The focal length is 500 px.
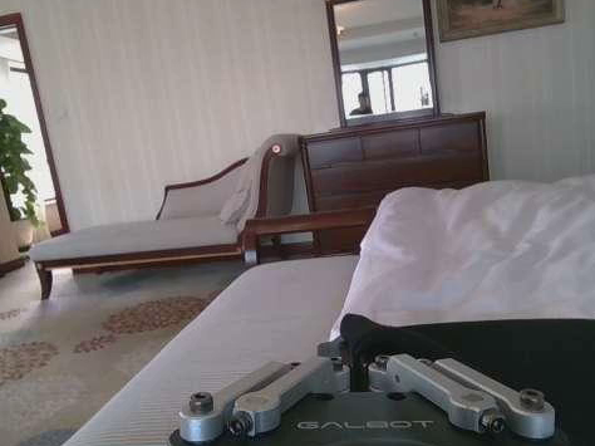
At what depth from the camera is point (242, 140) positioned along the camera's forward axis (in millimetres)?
3769

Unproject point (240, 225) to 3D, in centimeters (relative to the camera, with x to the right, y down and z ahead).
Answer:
(-35.5, 1.8, 313.2)

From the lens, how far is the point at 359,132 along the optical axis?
3.11 m

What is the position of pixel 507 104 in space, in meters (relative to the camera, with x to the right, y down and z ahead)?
(1.448, -0.813, 3.351)

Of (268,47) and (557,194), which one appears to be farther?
(268,47)

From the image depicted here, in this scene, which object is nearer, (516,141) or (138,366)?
(138,366)

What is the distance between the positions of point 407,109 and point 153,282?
2.15 meters

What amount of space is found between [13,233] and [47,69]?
1.72 meters

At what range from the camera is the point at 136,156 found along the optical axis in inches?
155.78

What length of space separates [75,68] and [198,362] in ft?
11.96

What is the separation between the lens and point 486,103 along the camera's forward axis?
338.0 centimetres

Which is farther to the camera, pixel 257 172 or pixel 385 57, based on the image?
pixel 385 57

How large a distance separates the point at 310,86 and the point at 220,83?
0.68 metres

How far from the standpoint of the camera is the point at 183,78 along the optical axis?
3.77 m

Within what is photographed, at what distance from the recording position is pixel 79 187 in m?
4.10

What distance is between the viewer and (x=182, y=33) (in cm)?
371.4

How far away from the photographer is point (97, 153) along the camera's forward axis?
401.5cm
